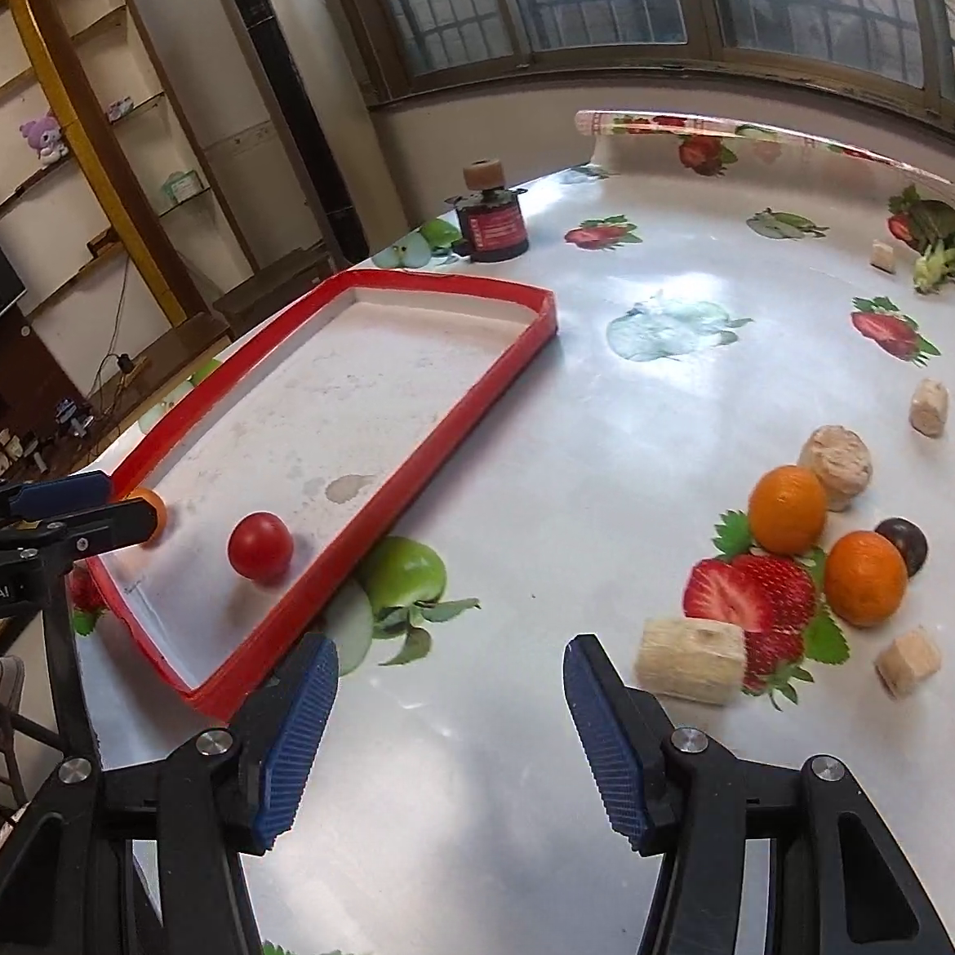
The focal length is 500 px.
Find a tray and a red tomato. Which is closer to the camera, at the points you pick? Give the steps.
Tray: at (327, 422), depth ≈ 30.2 cm
Red tomato: at (259, 551), depth ≈ 21.9 cm
Comparison: 21.9 < 30.2
Closer: red tomato
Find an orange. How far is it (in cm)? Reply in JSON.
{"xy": [785, 507], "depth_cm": 15.9}
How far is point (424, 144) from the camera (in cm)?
161.1
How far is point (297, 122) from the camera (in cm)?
136.8
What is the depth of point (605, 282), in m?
0.334
